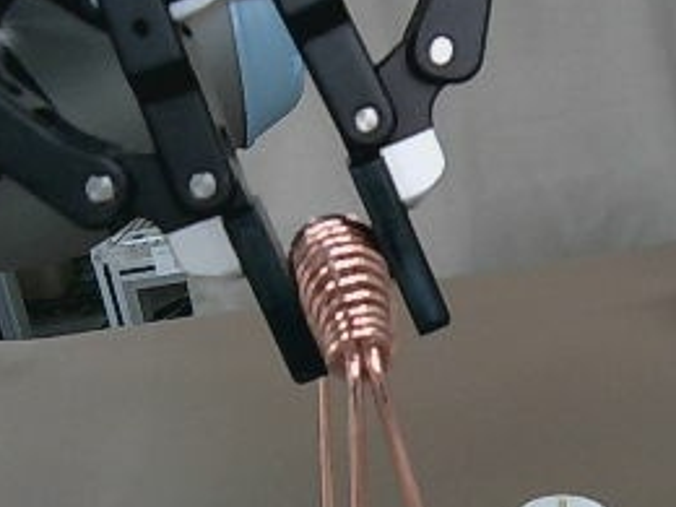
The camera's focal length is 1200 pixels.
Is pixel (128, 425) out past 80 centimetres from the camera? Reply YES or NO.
YES
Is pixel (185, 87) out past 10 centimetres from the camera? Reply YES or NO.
YES
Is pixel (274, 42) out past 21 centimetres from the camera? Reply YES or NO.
YES
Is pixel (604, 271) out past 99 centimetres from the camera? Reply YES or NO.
YES
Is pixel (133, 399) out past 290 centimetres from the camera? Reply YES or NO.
NO
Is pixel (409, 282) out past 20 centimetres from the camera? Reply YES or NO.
YES
